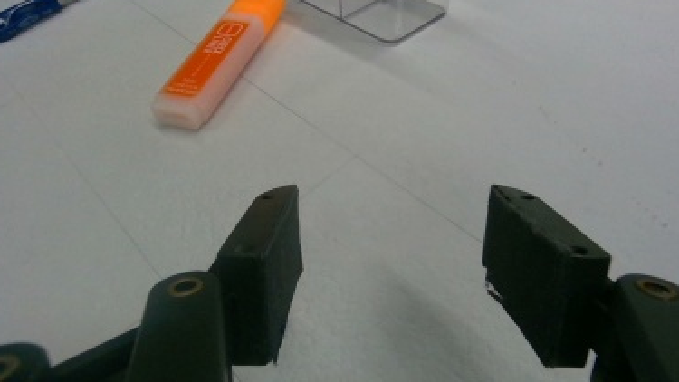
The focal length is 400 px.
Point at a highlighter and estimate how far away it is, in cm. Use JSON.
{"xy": [189, 98], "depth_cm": 18.3}
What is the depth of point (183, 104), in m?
0.182
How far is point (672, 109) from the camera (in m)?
0.198
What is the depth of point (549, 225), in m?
0.078
